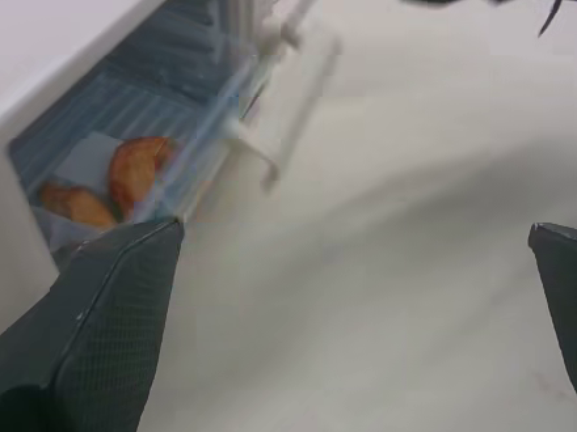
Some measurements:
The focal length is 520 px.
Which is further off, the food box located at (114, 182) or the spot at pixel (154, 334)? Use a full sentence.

From the camera's viewpoint, the farther of the food box located at (114, 182) and the spot at pixel (154, 334) is the food box located at (114, 182).

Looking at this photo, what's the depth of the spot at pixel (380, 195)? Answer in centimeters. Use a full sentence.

The spot at pixel (380, 195) sits 39.9 cm from the camera.

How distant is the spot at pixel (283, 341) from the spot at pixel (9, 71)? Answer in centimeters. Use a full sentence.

The 3D distance between the spot at pixel (9, 71) and the spot at pixel (283, 341) comes to 21.0 cm.

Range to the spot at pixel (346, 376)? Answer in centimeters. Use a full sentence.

The depth of the spot at pixel (346, 376) is 30.3 cm.

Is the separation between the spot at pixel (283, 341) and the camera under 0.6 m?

yep

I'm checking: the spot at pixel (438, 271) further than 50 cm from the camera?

nope

